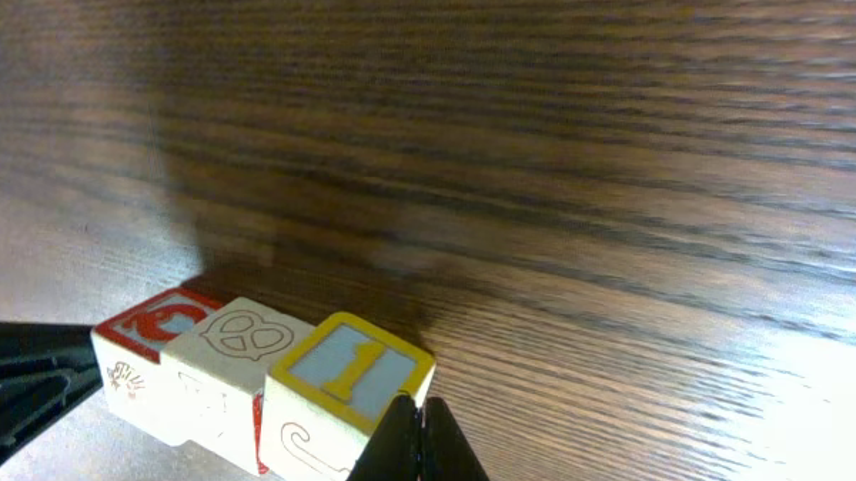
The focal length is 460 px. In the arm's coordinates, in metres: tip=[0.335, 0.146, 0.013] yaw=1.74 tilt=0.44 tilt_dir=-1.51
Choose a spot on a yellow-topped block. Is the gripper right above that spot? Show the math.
Yellow-topped block: pixel (345, 368)
Spot straight below the gripper: (456, 359)
Offset right in the picture ≈ -0.020 m
Offset up in the picture ≈ 0.002 m
Picture right, in the arm's axes = (cos(yaw), sin(yaw)) = (cos(1.74), sin(1.74)) = (-0.168, 0.986)
Picture up, in the arm's axes = (-sin(yaw), cos(yaw)) = (-0.986, -0.168)
Move = offset right × picture right + offset up × picture up = -0.020 × (-0.168, 0.986) + 0.002 × (-0.986, -0.168) = (0.001, -0.020) m
New position = tip + move = (0.335, 0.146) + (0.001, -0.020) = (0.336, 0.126) m
Distance to move = √(0.001² + (-0.020)²) = 0.02002 m
Lined up (within 0.02 m)? 0.02002 ≥ 0.02, so no
